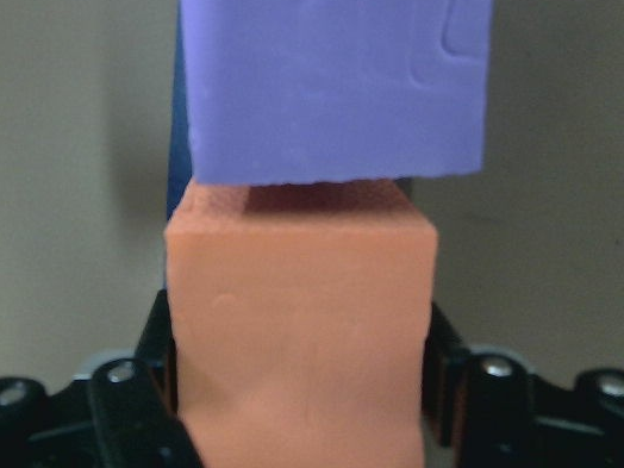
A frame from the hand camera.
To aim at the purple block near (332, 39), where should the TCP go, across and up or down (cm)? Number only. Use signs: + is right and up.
(0.5, 7.5)
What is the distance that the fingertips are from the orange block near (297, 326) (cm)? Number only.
3.7
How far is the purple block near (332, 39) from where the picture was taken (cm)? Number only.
10.6
